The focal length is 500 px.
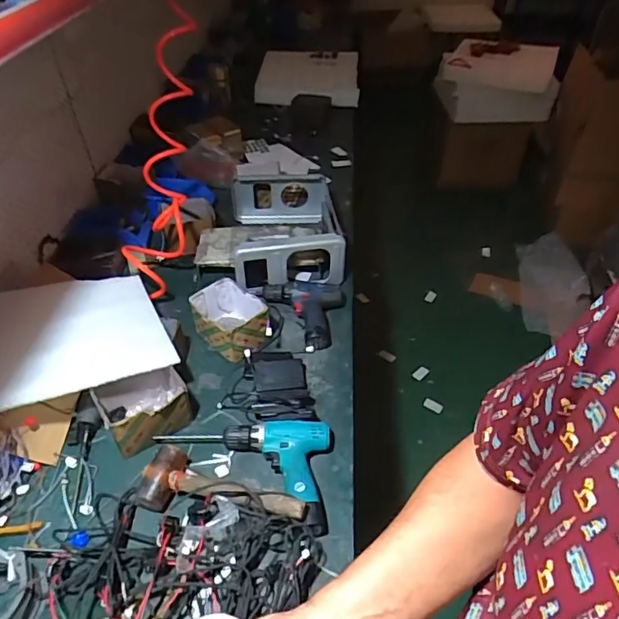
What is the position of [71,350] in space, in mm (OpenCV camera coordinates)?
(-430, 74, 895)

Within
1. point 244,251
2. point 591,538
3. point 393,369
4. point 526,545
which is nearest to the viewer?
point 591,538

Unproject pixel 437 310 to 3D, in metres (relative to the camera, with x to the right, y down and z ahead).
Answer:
(0.595, 0.004, 2.299)

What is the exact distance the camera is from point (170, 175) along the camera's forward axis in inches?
59.53

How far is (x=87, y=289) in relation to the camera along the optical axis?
100.6cm

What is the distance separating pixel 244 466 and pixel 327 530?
0.186 m

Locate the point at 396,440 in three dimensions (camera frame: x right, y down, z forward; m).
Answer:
(0.308, 0.464, 1.751)

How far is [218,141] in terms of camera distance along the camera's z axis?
157.5cm

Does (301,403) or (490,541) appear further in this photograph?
(301,403)

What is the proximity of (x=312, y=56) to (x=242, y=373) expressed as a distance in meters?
2.047

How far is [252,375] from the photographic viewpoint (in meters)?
0.992

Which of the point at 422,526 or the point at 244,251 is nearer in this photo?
the point at 422,526

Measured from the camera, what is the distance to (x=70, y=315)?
946 millimetres

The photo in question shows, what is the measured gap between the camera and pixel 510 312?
2291mm

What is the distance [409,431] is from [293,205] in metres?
0.907

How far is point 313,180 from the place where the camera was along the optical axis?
4.629 ft

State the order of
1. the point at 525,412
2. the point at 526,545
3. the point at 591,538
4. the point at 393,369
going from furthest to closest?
the point at 393,369 > the point at 525,412 > the point at 526,545 > the point at 591,538

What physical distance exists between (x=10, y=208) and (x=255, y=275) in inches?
21.12

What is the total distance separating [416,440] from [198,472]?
1.073 meters

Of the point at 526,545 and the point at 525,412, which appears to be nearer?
the point at 526,545

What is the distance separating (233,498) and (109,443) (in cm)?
28.2

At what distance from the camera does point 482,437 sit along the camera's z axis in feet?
1.424

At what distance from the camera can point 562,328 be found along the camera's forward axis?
215.1cm
